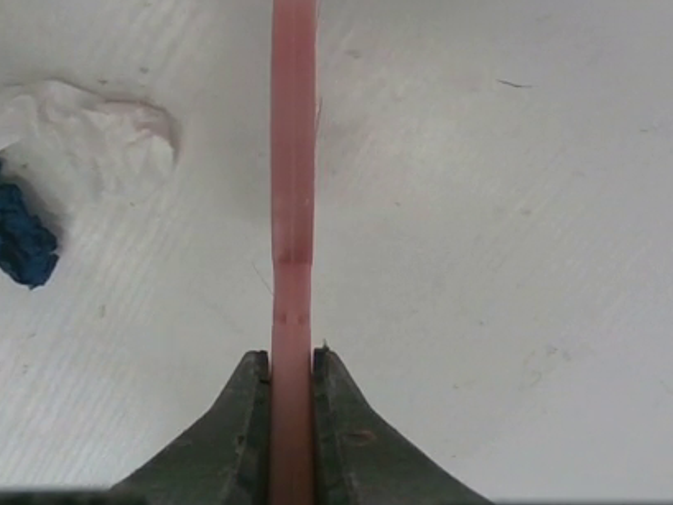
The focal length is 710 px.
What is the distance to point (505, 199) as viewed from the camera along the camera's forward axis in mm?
309

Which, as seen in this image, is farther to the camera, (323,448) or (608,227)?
(608,227)

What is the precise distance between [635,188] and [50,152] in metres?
0.25

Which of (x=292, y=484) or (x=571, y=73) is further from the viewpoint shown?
(x=571, y=73)

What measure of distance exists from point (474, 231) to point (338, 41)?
0.10 meters

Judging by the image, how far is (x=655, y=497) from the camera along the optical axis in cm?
39.9

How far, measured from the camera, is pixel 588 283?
0.33 metres

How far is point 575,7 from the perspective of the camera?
0.28 m

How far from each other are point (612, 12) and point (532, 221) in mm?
88

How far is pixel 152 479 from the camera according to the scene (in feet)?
0.25

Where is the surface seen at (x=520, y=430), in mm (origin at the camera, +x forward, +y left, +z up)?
(366, -93, -91)

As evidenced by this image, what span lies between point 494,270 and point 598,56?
0.322 feet

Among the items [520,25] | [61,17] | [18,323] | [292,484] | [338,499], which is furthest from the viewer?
[18,323]

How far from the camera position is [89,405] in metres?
0.33

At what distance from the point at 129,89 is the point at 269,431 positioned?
20.5 cm

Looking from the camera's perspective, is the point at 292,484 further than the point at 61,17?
No

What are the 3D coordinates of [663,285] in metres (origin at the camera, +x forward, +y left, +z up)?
(0.338, -0.151, -0.015)

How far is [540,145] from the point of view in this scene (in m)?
0.30

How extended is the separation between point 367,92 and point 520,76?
0.06m

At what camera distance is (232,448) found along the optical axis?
87 millimetres

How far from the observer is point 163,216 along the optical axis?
294mm

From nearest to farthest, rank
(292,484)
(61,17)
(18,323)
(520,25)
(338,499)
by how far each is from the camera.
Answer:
(338,499) → (292,484) → (61,17) → (520,25) → (18,323)

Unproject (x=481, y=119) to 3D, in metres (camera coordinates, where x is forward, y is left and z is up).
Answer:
(0.292, -0.057, 0.054)
